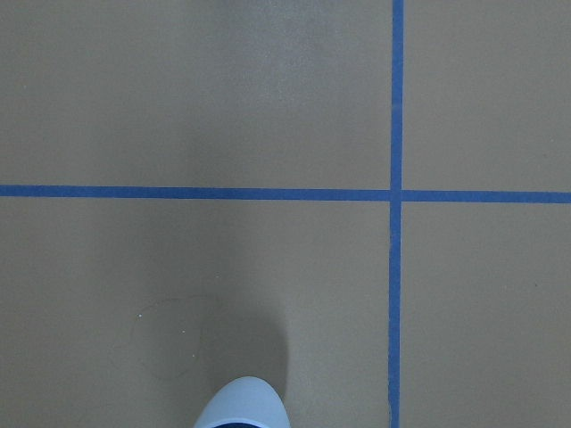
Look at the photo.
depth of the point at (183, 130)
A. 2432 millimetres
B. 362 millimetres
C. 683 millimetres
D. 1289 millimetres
B
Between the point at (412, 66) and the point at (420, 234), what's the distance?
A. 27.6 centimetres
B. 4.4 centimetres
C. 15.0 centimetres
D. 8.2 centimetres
C
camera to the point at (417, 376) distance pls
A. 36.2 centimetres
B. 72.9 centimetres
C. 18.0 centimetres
A
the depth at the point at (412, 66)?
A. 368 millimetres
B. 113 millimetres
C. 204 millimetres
A
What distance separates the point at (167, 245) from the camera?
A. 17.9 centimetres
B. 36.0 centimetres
B
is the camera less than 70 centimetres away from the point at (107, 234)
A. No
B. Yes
B
